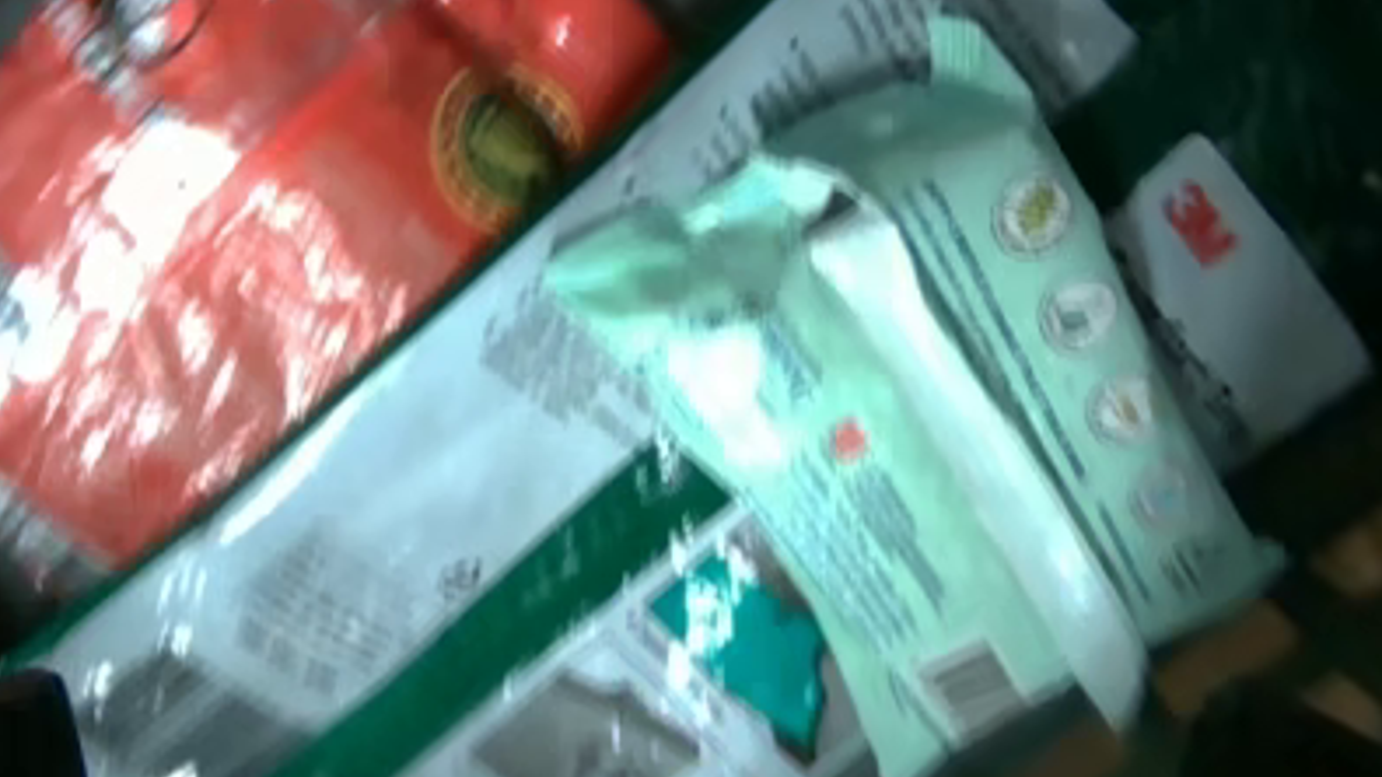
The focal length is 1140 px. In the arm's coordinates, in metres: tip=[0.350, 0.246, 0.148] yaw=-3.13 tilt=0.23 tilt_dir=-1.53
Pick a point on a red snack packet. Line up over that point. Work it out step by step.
Red snack packet: pixel (243, 152)
Going straight down, the gripper lands at: (617, 395)
Offset right in the image ≈ -0.059 m
Offset up in the image ≈ 0.042 m
Image right, in the arm's axes = (cos(yaw), sin(yaw)) = (cos(-3.13), sin(-3.13)) = (-1.000, -0.012)
Image up, in the arm's axes = (-sin(yaw), cos(yaw)) = (0.012, -1.000)
Move = offset right × image right + offset up × image up = -0.059 × (-1.000, -0.012) + 0.042 × (0.012, -1.000) = (0.060, -0.041) m
Target = tip + move = (0.350, 0.246) + (0.060, -0.041) = (0.410, 0.205) m
Distance to move = √(0.060² + (-0.041)²) = 0.073 m
Lined up already (within 0.02 m)? 0.073 ≥ 0.02, so no
